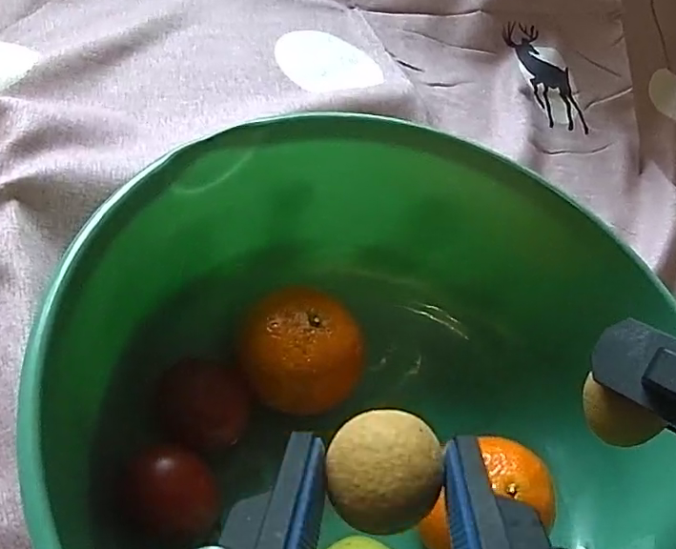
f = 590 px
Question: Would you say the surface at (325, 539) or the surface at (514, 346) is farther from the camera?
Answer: the surface at (514, 346)

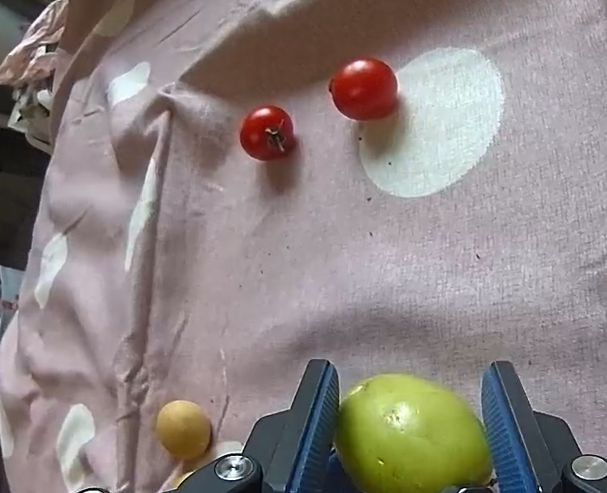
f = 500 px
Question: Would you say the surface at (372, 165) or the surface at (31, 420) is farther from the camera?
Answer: the surface at (31, 420)

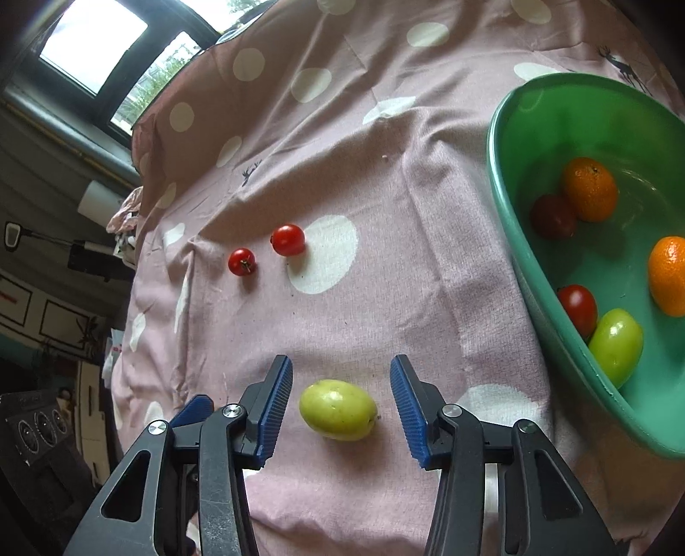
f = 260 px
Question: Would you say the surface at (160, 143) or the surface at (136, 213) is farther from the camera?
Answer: the surface at (136, 213)

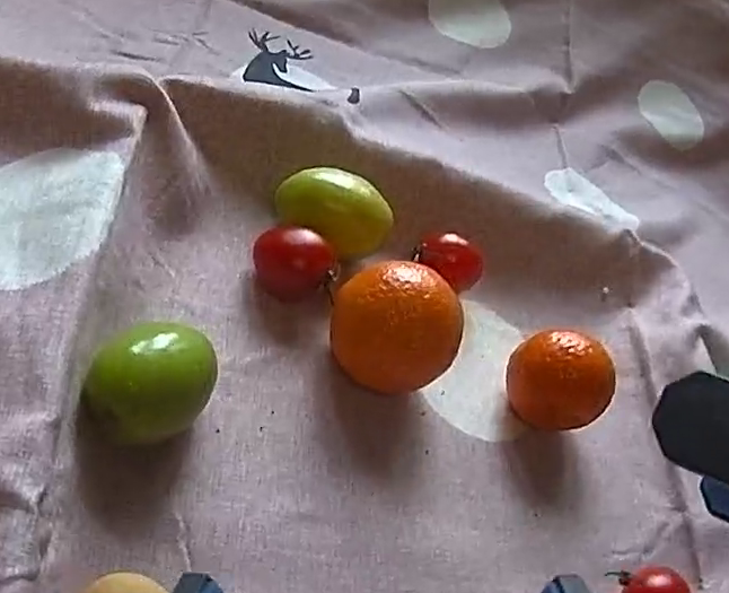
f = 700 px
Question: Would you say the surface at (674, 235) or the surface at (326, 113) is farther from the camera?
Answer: the surface at (674, 235)

